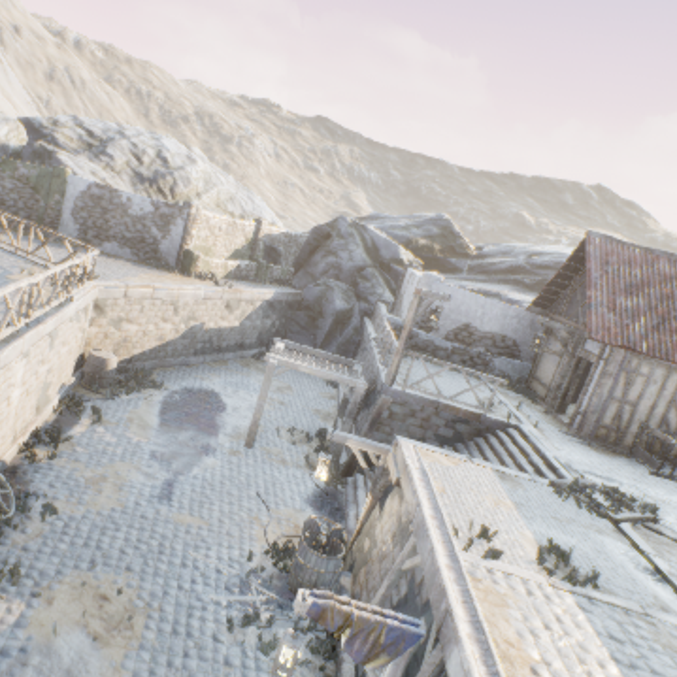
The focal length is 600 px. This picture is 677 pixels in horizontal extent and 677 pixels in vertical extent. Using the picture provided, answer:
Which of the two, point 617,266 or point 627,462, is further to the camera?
point 617,266

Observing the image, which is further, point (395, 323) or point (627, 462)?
point (395, 323)

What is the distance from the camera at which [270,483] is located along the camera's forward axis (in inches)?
664

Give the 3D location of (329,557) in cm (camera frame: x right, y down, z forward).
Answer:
(-24, 438, 1192)

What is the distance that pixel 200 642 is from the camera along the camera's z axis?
10.00 metres

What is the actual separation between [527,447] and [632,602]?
24.7 ft

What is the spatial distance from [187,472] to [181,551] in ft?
12.3

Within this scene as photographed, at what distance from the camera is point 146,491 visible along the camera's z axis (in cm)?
1424

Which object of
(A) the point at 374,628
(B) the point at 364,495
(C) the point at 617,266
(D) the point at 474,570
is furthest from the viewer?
(C) the point at 617,266

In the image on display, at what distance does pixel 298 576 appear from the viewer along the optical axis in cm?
1205

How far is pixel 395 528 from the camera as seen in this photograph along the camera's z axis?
11.7 meters

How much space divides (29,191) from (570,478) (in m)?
24.7

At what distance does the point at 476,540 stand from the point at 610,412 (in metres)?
10.8

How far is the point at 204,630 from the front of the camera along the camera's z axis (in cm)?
1029

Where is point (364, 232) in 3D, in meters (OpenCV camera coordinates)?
(1.32, -6.03, 35.45)

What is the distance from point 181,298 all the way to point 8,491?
12.8 metres

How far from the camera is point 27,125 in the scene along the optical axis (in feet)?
108

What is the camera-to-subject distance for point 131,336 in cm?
2185

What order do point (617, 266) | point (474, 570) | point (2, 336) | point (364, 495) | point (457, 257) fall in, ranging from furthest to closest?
1. point (457, 257)
2. point (617, 266)
3. point (364, 495)
4. point (2, 336)
5. point (474, 570)

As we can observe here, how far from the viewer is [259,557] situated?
43.0 feet

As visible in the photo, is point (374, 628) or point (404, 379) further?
point (404, 379)

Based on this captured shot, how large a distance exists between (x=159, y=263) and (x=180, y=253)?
3.56 feet

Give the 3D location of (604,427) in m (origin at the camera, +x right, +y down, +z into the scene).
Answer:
(7.80, 2.68, 18.89)
